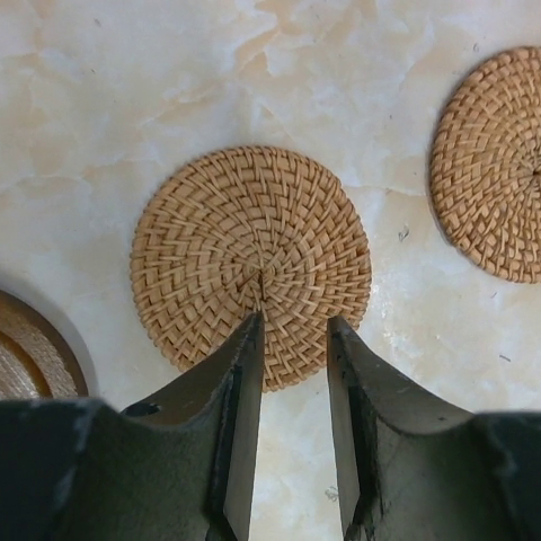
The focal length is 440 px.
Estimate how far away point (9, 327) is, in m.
0.152
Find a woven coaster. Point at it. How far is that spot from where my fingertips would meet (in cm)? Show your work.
Where the fingertips would meet: pixel (295, 328), depth ≈ 14.9 cm
Woven coaster: pixel (251, 265), depth ≈ 17.5 cm
Forward = object depth - fingertip depth = 17.5 - 14.9 = 2.6 cm
Right of the fingertips ≈ -1.7 cm
Down from the fingertips ≈ -2.1 cm
Straight-line distance = √(forward² + right² + down²) = √(2.6² + (-1.7)² + (-2.1)²) = 3.7 cm
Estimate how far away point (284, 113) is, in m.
0.177
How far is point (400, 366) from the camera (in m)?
0.201
